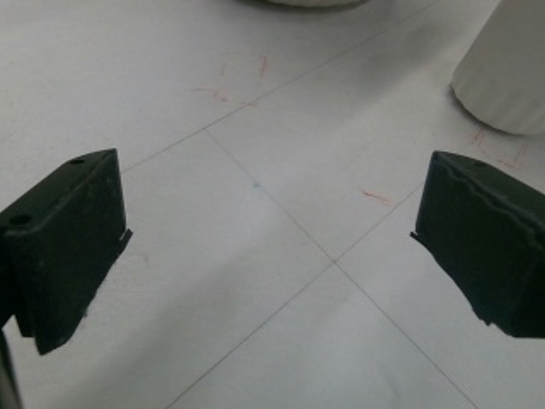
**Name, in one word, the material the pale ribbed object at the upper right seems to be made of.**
Plastic

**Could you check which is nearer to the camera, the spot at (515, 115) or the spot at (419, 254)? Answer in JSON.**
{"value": "spot at (419, 254)"}

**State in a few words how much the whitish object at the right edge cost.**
Can't tell from the photo

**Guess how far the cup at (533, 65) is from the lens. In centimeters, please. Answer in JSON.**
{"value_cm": 18.0}

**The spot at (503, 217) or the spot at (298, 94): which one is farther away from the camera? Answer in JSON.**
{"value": "spot at (298, 94)"}

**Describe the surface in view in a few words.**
White surface with thin lines and red marks

